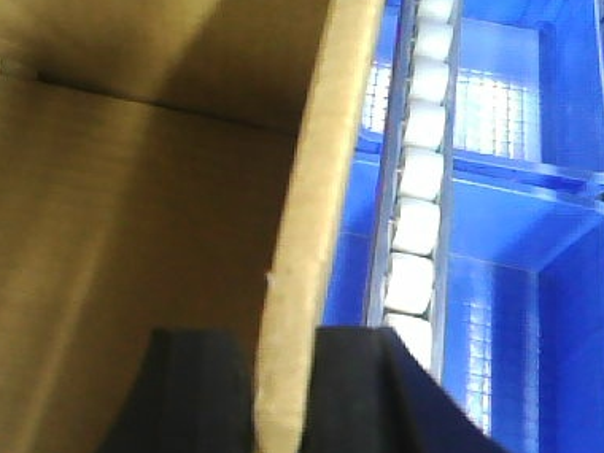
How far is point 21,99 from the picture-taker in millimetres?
334

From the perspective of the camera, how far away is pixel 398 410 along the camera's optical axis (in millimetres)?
93

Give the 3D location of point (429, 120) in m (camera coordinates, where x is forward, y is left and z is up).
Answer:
(0.497, -0.081, 0.067)

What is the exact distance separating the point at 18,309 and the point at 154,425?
8.70 inches

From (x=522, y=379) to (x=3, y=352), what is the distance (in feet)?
2.580

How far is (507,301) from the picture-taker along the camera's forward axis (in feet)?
3.228

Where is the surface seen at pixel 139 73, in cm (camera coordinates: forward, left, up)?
(31.3, 6.6, 6.2)

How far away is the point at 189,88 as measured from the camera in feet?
1.026

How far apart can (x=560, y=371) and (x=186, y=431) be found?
3.032 feet

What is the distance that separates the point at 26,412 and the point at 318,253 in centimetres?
20.4

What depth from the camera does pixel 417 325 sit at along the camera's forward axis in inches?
15.73

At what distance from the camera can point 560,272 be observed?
3.118 ft

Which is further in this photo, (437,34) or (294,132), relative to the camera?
(437,34)

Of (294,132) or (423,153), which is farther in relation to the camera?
(423,153)

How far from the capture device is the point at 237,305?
0.307 metres

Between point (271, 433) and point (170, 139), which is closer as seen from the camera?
point (271, 433)

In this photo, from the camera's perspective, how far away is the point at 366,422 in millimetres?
90

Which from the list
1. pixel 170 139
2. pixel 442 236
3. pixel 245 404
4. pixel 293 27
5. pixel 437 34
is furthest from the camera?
pixel 437 34

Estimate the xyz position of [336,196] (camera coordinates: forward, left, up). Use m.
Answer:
(0.115, -0.005, 0.004)

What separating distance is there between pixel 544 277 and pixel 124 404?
36.64 inches

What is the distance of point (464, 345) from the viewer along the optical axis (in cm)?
98.4

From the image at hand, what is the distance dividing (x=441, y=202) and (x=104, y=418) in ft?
0.835

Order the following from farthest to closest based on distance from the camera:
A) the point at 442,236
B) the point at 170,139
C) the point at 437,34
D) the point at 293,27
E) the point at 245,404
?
the point at 437,34, the point at 442,236, the point at 170,139, the point at 293,27, the point at 245,404
